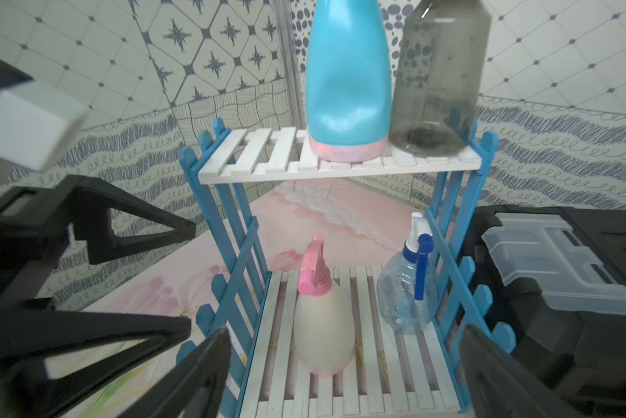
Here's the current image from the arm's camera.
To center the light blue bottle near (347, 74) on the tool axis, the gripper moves 0.2 cm right and 8.7 cm up.
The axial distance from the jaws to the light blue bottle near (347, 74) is 15.6 cm.
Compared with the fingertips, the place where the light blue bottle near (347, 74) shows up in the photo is higher.
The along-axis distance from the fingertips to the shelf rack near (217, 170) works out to 15.4 cm.
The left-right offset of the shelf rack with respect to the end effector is 12.0 cm left.
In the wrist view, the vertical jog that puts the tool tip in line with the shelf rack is 1.1 cm up.
